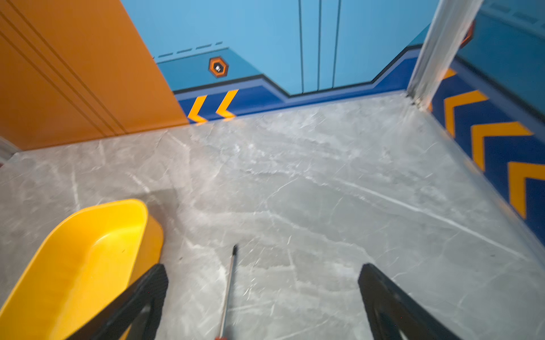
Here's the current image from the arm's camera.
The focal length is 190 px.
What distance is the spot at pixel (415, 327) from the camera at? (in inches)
Looks like 2.5 in.

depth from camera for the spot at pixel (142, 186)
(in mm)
The camera is 403 mm from the spot at pixel (142, 186).

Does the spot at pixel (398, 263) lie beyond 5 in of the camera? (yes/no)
Yes

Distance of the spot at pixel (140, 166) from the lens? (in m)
I'd say 0.444 m.

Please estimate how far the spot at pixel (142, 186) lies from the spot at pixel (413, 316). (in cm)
46.1 cm

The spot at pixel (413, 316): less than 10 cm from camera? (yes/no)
Yes

